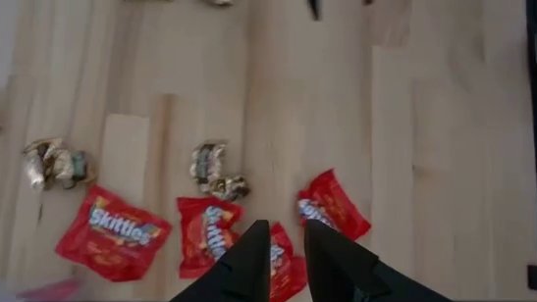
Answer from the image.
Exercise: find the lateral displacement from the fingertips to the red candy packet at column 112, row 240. 13.8 cm left
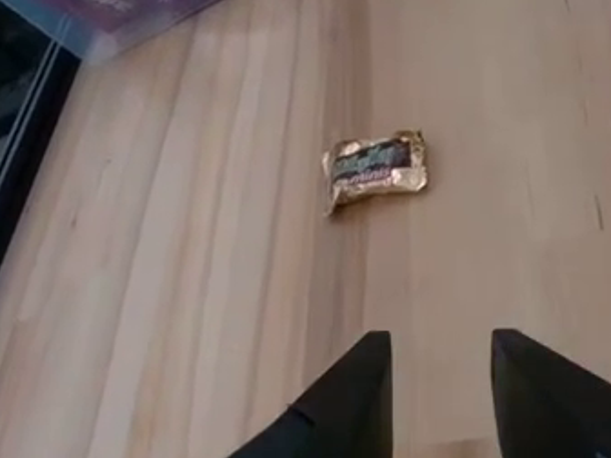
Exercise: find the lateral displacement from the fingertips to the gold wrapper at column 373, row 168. 1.4 cm left
